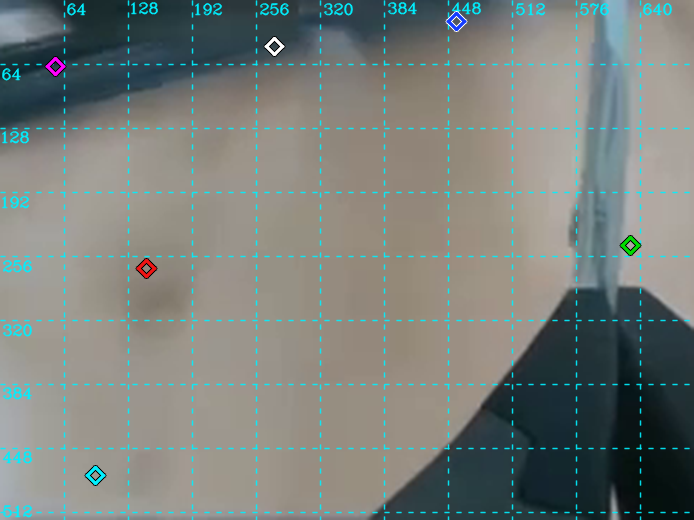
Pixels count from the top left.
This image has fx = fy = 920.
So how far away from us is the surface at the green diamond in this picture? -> From where the picture was taken, the surface at the green diamond is about 0.340 m away.
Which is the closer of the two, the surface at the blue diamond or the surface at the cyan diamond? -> The surface at the blue diamond and the surface at the cyan diamond differ in depth, and the closer of them is the surface at the cyan diamond.
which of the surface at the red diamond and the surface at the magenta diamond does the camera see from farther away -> Of the surface at the red diamond and the surface at the magenta diamond, the more distant from the viewpoint is the surface at the magenta diamond.
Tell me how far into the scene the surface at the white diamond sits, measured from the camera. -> From the viewpoint of this photo, the surface at the white diamond is 0.569 m away.
